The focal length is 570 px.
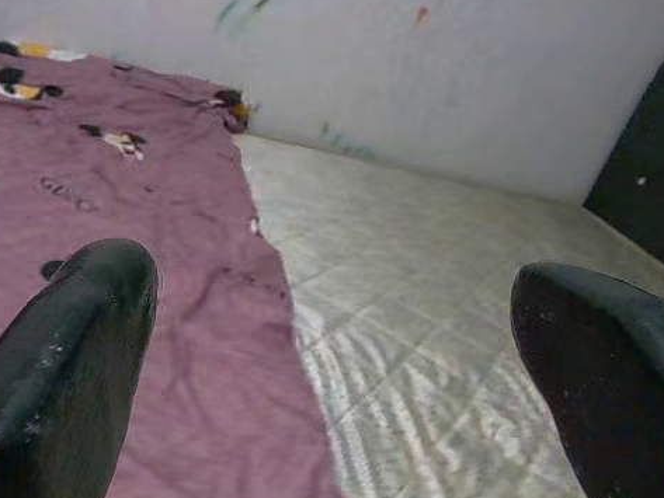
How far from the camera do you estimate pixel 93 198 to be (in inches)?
33.00

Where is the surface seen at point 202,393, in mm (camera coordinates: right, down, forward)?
(-131, 145, 570)

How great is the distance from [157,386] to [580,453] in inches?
20.98

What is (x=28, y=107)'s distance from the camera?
101.0 cm

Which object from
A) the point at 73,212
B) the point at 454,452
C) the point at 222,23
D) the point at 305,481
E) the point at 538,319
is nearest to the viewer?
the point at 538,319

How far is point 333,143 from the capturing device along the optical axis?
1.497 metres

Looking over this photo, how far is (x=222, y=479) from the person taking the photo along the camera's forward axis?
490 millimetres

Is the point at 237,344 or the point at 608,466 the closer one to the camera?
the point at 608,466

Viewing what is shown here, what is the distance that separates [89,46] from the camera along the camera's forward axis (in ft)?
4.048

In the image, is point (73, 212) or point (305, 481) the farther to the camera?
point (73, 212)

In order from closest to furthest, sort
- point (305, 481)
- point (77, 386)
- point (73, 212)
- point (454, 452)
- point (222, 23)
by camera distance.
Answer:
point (77, 386) → point (305, 481) → point (454, 452) → point (73, 212) → point (222, 23)

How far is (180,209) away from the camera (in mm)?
893

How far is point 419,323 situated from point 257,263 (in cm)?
25.8

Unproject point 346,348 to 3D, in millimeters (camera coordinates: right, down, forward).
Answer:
(17, 131, 754)

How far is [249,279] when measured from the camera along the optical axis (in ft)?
2.574

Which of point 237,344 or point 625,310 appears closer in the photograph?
point 625,310

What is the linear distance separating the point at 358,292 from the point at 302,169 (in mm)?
498

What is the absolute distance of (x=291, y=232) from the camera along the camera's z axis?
0.999 m

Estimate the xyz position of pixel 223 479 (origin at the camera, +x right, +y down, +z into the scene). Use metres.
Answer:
(-0.094, 0.198, 0.490)

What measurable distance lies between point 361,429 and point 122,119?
0.799 meters

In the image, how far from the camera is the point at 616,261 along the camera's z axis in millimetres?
1436

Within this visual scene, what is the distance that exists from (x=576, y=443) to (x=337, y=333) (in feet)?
2.291

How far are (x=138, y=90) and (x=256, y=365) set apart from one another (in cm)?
83.5
